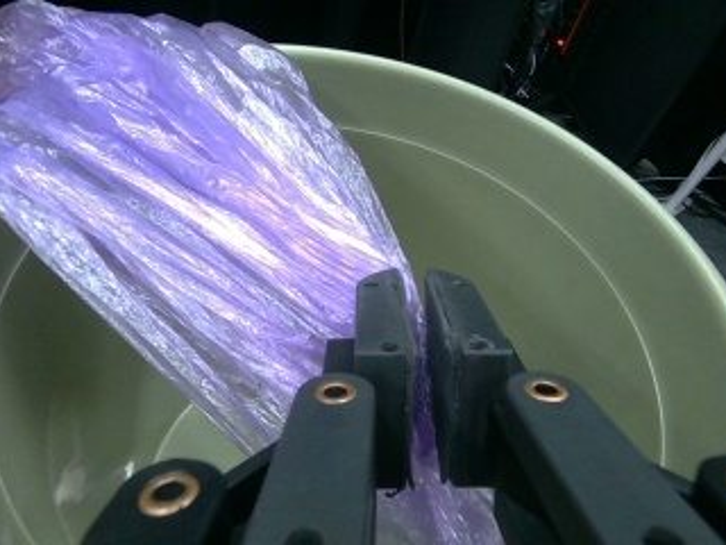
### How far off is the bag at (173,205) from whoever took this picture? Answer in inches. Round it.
Roughly 5 in.

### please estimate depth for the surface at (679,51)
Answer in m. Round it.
It's 1.40 m away.

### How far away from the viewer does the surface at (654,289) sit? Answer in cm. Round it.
Estimated at 17 cm.

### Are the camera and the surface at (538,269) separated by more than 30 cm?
No

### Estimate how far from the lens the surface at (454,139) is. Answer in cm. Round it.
About 21 cm from the camera.

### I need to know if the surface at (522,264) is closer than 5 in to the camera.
No

